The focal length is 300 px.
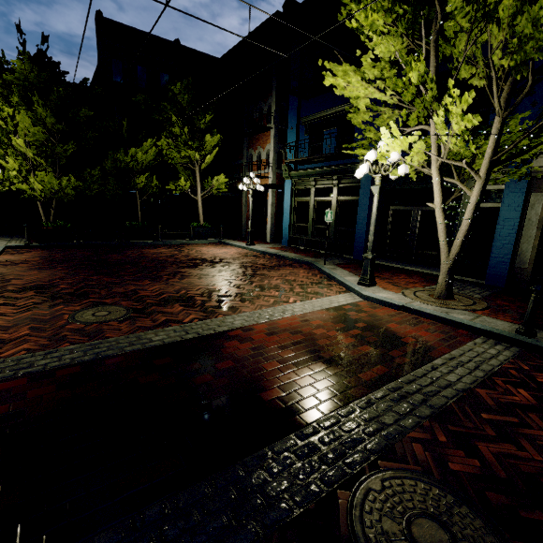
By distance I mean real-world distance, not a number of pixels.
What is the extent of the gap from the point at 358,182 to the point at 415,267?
4.32 meters

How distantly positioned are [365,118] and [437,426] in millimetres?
7924

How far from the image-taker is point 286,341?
189 inches

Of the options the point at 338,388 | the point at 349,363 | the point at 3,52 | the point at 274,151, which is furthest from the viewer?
the point at 274,151

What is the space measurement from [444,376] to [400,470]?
1.94 meters

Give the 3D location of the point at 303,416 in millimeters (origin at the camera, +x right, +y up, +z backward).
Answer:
(334, -1489, -3043)

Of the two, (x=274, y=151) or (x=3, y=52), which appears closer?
(x=3, y=52)

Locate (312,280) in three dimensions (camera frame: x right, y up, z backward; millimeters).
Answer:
(1255, -280, -9190)

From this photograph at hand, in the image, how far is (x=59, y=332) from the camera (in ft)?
15.7

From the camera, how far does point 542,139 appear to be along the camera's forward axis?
613 cm

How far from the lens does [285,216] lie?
1652 centimetres

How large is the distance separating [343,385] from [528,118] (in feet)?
30.1

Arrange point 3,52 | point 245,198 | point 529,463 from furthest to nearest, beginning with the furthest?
point 245,198 > point 3,52 > point 529,463

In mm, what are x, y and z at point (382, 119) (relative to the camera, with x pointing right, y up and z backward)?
(2945, 4025, -8046)

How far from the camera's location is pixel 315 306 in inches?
261

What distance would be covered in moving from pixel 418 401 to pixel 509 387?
4.59 ft

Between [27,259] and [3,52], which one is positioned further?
[3,52]

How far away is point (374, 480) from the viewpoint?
7.63 feet

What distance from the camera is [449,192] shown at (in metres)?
10.6

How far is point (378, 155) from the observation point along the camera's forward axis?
7.45 m

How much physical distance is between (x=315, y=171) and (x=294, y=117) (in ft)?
11.1

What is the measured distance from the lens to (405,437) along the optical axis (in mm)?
2817

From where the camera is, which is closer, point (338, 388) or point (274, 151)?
point (338, 388)
